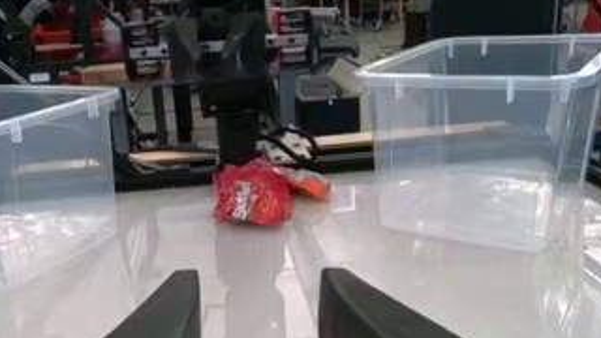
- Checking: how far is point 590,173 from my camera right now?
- around 0.712 meters
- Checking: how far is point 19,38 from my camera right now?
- around 2.647 meters
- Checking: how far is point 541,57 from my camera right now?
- around 0.733 meters
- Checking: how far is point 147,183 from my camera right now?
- around 0.745 meters
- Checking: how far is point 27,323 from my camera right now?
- around 0.421 meters
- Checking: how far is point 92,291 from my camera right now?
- around 0.469 meters
